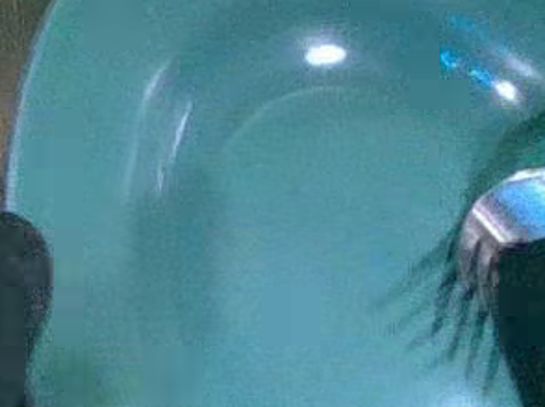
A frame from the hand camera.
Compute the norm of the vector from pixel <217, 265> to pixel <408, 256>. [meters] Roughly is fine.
0.05 meters
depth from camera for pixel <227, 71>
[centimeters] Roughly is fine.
18 centimeters
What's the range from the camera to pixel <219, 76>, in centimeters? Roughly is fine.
18 centimeters
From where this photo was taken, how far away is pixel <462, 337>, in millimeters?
179 millimeters
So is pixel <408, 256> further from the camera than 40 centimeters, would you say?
No
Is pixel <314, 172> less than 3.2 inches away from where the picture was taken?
No
